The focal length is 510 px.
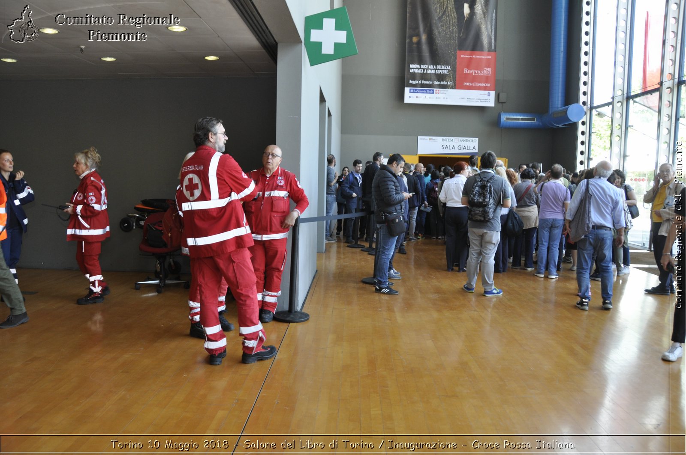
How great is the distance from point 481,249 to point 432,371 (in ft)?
8.39

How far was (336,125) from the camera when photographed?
11.3 metres

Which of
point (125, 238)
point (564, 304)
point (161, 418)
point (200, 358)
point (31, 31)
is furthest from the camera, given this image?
point (125, 238)

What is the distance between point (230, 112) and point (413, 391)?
4.50 metres

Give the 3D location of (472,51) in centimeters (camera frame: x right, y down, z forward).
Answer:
(329, -448, 1288)

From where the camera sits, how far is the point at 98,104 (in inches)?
253

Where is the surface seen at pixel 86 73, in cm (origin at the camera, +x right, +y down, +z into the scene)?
(-307, -185, 605)

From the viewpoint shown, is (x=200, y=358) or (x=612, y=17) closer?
(x=200, y=358)

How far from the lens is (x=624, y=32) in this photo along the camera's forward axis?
10625 mm

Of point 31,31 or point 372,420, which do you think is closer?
point 372,420

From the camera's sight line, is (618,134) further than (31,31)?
Yes

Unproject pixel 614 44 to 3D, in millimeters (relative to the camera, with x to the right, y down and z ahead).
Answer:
(5874, -3966, 10961)

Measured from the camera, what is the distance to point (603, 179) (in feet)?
16.5

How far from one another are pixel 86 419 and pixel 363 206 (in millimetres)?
7507

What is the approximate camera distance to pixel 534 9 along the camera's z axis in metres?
13.0

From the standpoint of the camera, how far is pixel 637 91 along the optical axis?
10.2 metres

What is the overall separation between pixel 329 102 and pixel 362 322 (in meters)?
5.25

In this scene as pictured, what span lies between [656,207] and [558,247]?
1.36 m

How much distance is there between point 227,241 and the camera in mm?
3229

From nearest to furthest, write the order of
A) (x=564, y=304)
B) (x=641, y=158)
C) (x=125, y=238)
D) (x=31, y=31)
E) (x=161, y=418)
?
(x=161, y=418), (x=31, y=31), (x=564, y=304), (x=125, y=238), (x=641, y=158)

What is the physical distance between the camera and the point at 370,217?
9398mm

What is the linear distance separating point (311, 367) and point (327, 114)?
604cm

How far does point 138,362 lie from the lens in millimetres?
3465
